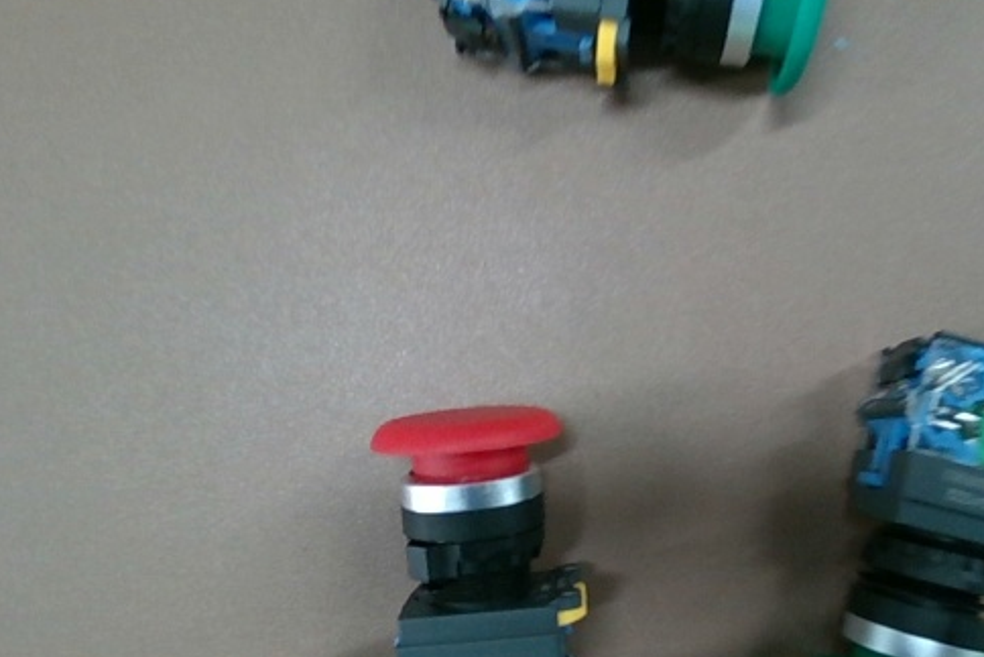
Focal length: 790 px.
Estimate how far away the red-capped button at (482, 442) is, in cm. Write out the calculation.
Physical size ≈ 3.5 cm
Edges: (390, 453), (559, 434)
Size in the image = √((559 − 390)² + (453 − 434)²) = 170 px
Depth = focal length × physical size / size in the image = 790 × 3.5 / 170 = 16.3 cm
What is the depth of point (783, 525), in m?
0.185
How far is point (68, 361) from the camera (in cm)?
18.2
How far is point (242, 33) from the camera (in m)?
0.182
